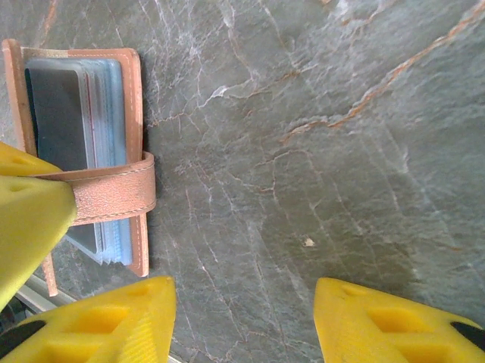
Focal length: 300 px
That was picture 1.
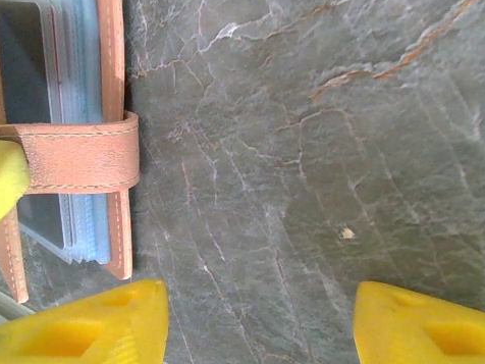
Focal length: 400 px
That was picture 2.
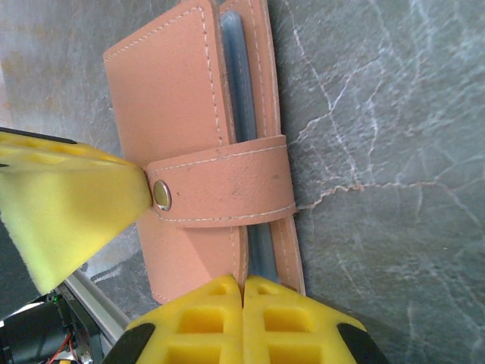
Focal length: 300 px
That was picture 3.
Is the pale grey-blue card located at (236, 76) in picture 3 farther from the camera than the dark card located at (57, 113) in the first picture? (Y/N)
N

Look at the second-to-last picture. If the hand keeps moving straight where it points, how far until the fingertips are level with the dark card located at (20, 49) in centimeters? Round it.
5 cm

